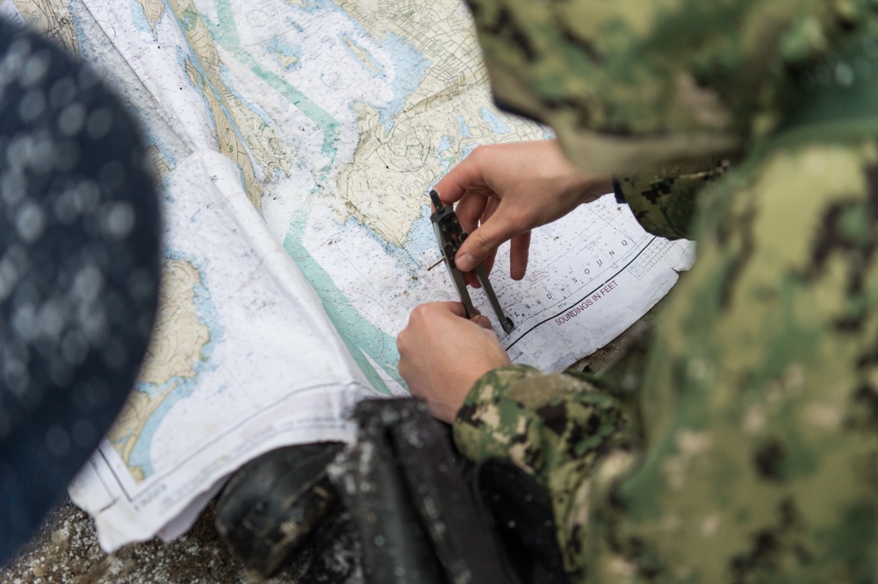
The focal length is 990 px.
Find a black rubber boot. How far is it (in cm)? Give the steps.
Pixel: (277, 505)
Edges: (235, 556), (330, 442)
Size in the image = √((330 - 235)² + (556 - 442)²) = 148 px
Actual size ≈ 15.0 cm
Distance from the camera = focal length · actual size / size in the image = 990 · 15.0 / 148 = 100.3 cm
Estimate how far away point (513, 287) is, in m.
1.407
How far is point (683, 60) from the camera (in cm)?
70.1
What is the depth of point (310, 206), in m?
1.441
